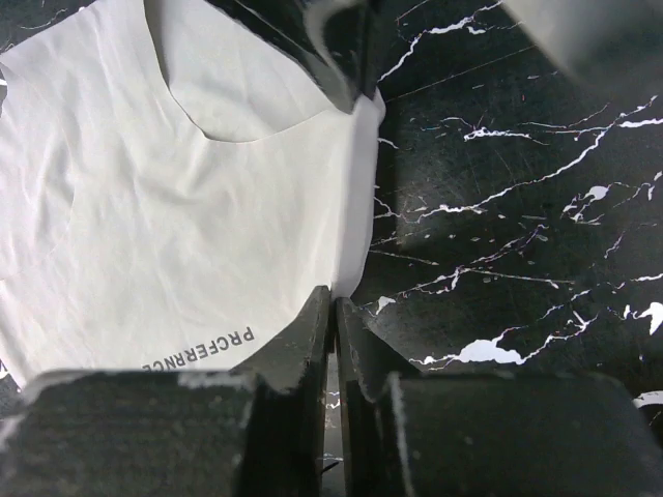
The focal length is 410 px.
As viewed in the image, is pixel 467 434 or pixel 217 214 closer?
pixel 467 434

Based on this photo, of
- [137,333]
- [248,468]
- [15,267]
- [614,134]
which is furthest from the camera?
[15,267]

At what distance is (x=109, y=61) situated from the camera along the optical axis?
227 millimetres

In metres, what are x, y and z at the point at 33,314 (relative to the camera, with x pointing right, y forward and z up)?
(-0.200, 0.265, -0.041)

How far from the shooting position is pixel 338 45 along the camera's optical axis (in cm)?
11.4

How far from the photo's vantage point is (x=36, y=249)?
259 mm

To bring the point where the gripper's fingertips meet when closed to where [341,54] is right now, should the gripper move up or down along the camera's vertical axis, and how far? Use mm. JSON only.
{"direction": "up", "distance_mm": 78}

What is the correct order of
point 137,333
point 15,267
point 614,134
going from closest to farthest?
point 614,134 < point 137,333 < point 15,267

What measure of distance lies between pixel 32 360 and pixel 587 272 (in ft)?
1.09

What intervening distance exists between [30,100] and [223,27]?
139 millimetres

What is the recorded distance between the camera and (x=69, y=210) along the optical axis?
0.25 meters

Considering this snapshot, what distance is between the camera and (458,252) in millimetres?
188

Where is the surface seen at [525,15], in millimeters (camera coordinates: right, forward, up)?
(81, 171, 102)

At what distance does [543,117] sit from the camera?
0.17 m

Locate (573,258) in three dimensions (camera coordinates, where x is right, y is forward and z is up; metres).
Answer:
(0.104, 0.175, -0.002)

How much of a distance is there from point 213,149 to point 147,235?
2.54 inches

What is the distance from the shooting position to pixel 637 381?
0.17m

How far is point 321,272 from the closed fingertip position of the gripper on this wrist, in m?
0.06

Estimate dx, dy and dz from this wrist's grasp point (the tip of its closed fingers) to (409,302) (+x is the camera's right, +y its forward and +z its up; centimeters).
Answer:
(3.8, 4.8, -0.5)

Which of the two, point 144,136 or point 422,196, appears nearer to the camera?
point 422,196

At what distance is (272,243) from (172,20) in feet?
0.43

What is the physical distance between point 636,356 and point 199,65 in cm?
25.1

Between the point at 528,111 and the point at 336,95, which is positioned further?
the point at 528,111

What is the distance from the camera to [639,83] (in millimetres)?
163

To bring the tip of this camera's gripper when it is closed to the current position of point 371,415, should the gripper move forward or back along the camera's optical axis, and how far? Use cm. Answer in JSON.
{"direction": "back", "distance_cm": 10.6}

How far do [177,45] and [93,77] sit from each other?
0.190ft

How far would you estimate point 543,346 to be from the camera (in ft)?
0.60
